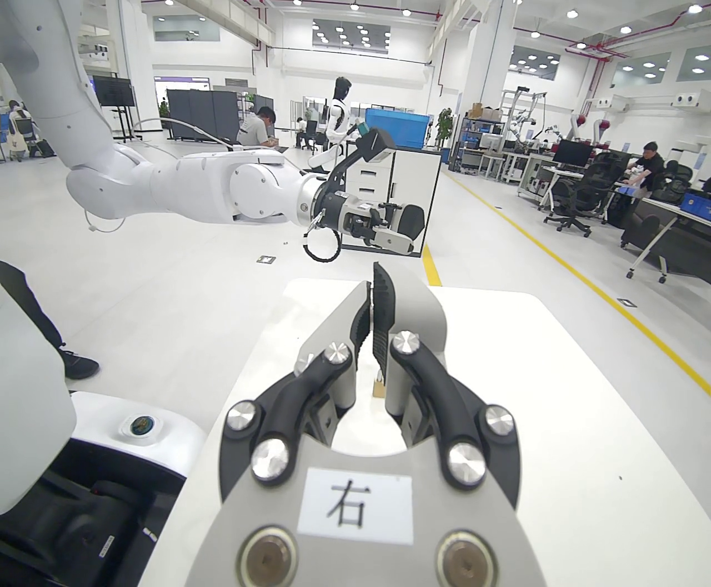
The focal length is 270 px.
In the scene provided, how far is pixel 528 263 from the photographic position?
271.8cm

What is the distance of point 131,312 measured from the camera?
1.559 meters

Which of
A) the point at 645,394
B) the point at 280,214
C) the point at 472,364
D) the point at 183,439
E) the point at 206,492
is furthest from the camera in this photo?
the point at 645,394

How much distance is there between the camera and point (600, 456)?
1.037ft

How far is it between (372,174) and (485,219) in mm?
2474

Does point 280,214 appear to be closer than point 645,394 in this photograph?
Yes

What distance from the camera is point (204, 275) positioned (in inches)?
77.38

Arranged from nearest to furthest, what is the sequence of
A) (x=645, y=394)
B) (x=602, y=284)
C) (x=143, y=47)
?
(x=645, y=394)
(x=602, y=284)
(x=143, y=47)

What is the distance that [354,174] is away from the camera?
209.5cm

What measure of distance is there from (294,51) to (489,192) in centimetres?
537.7

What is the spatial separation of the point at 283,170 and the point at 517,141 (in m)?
6.505

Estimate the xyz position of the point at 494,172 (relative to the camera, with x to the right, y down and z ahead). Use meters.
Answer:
(2.999, -2.557, 6.007)

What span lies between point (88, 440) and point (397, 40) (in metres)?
7.859

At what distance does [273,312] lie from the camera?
54.1cm

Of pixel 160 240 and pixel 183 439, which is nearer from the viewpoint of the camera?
pixel 183 439

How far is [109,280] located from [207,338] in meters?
1.182

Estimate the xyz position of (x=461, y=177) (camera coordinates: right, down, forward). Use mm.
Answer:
(2286, -2460, 6116)

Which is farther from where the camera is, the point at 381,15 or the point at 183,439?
the point at 381,15

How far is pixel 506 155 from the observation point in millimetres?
5620

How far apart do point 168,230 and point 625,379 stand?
3.885 meters

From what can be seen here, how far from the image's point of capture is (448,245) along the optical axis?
9.776 ft

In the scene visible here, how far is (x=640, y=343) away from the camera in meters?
1.723

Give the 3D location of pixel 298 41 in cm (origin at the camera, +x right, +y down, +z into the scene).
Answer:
(-147.4, -548.4, 564.5)
